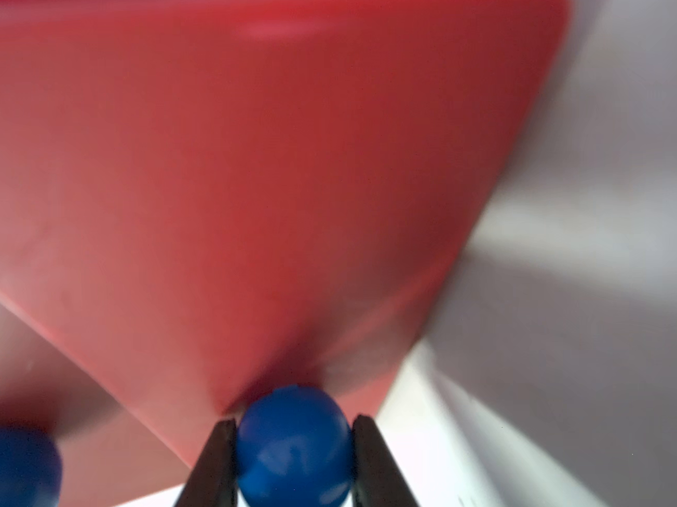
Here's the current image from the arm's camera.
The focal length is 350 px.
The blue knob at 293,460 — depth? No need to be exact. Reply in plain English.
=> The z-distance from the camera to the blue knob at 293,460 is 0.07 m.
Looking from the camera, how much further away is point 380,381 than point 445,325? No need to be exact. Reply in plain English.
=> Along the optical axis, point 380,381 is offset behind point 445,325 by 0.03 m.
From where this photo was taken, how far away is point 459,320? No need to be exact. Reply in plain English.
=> The camera sees point 459,320 at a depth of 0.08 m.
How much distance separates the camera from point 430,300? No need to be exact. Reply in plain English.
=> From the lens, point 430,300 is about 0.08 m away.
